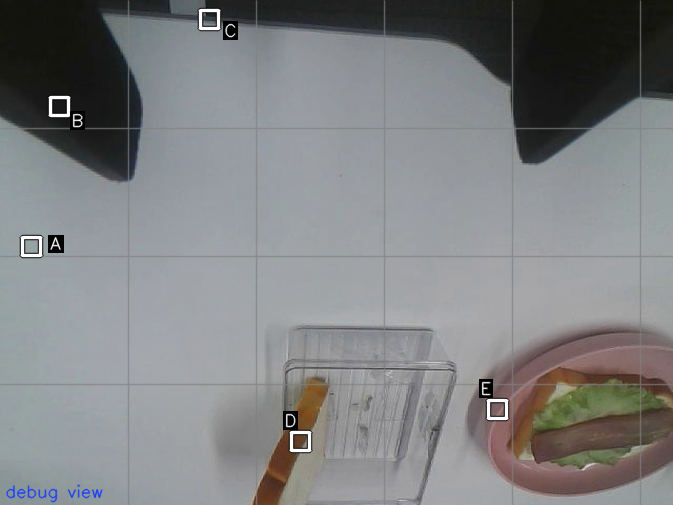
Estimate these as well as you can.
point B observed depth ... 9 cm
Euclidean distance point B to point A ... 32 cm
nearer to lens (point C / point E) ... point C
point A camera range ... 37 cm
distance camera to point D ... 40 cm
